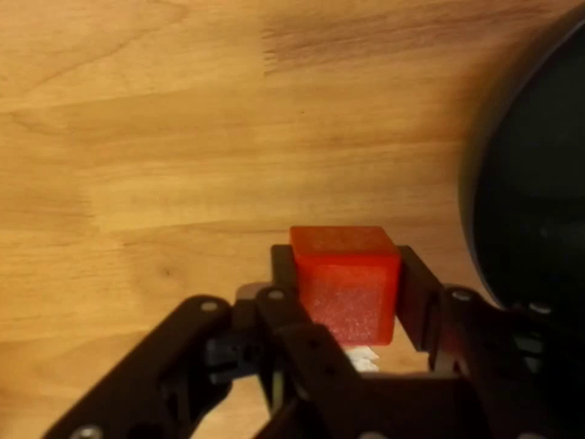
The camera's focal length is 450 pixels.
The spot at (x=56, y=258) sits 27.2cm from the camera.
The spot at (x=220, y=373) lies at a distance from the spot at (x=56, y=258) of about 20.3cm.
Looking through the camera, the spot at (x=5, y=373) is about 31.2cm away.
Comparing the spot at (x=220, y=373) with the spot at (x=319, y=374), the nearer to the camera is the spot at (x=319, y=374).
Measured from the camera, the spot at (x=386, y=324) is 15.8cm away.
